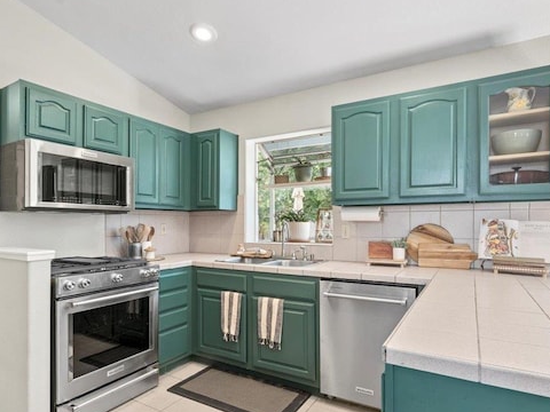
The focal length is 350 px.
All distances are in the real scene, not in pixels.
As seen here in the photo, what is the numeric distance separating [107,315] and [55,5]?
2.27m

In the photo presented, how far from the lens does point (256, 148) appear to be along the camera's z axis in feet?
12.0

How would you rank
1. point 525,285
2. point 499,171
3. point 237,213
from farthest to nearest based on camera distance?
1. point 237,213
2. point 499,171
3. point 525,285

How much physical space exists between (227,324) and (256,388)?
0.51 metres

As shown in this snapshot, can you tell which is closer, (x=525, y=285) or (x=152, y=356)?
(x=525, y=285)

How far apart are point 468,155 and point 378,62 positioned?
1012 millimetres

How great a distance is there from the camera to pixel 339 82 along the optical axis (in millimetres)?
3091

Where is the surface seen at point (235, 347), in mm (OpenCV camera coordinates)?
(-322, 1137, 2752)

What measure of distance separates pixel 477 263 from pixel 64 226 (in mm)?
3110

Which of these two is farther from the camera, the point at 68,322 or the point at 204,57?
the point at 204,57

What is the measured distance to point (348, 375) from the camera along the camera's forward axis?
2316 millimetres

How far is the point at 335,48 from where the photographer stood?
8.75 feet

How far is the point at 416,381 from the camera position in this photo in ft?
3.02

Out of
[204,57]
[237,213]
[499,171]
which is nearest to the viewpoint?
[499,171]

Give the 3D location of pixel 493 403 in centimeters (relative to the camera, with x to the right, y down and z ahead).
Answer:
(52, 47, 85)

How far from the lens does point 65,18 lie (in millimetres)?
2602

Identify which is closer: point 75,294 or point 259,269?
point 75,294

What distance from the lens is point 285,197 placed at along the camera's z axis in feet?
11.8

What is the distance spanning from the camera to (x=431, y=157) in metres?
2.43

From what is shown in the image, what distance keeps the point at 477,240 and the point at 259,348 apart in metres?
1.77

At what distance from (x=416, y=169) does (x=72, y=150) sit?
237 centimetres

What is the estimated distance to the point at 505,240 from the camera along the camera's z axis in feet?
7.91

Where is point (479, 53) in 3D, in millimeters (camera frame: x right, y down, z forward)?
(1454, -1092, 2594)
